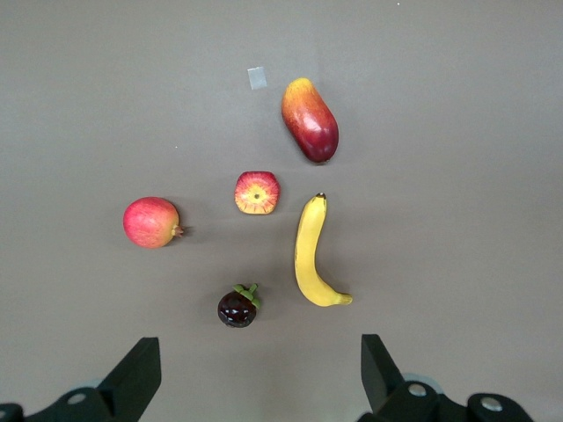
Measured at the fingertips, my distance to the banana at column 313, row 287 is 381 millimeters.
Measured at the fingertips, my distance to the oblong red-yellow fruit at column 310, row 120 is 362 millimeters.
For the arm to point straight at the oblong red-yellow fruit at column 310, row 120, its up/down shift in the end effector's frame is 164 millimeters up.
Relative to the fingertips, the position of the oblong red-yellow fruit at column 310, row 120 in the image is higher.
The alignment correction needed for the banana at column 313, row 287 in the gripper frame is 56 millimeters right and 85 millimeters down.
